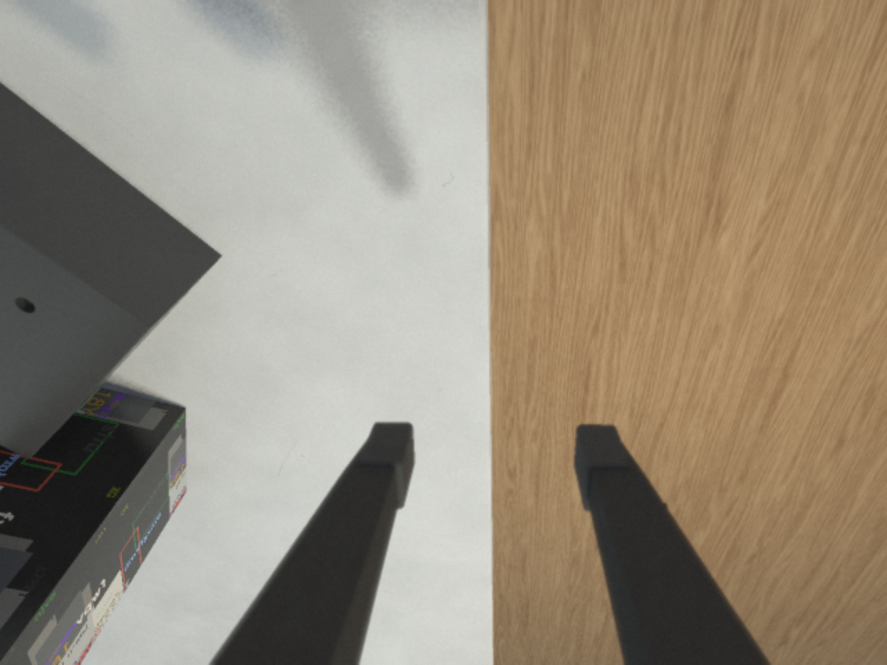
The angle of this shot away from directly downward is 36 degrees.
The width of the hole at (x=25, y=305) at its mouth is 0.006 metres.
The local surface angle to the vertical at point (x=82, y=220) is 0 degrees.
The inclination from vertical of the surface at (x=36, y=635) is 0 degrees.
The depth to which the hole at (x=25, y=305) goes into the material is 0.004 metres.
